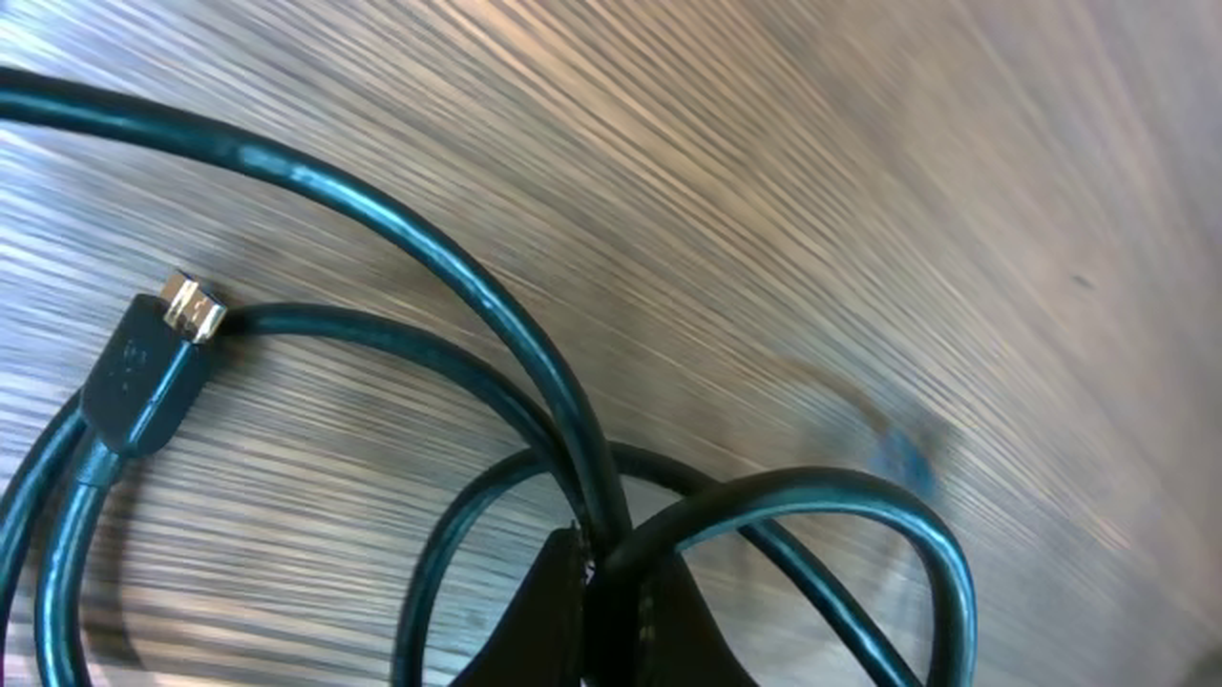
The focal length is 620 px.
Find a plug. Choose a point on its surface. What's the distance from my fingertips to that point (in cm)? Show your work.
Where the fingertips would meet: pixel (606, 563), depth ≈ 9.5 cm
Plug: pixel (149, 371), depth ≈ 9.3 cm
Forward = object depth − fingertip depth = 9.3 − 9.5 = -0.2 cm
Right of the fingertips ≈ -7.0 cm
Down from the fingertips ≈ -3.0 cm
Distance = √(forward² + right² + down²) = √((-0.2)² + (-7.0)² + (-3.0)²) = 7.6 cm
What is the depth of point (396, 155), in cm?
11.9
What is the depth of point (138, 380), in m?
0.094
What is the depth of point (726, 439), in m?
0.177
